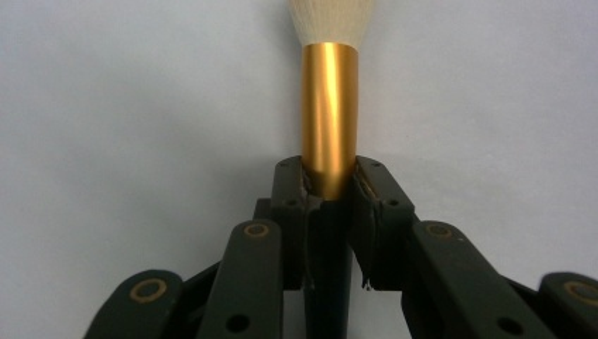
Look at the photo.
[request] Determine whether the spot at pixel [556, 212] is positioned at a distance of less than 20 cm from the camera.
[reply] Yep
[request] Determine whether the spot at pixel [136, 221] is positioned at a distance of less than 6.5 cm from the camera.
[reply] Nope
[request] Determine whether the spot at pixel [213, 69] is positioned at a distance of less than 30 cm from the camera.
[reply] Yep
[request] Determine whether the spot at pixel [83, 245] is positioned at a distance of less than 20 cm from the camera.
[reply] Yep
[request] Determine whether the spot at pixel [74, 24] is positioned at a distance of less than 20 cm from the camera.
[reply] Yep
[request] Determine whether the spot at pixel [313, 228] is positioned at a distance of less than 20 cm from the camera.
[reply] Yep
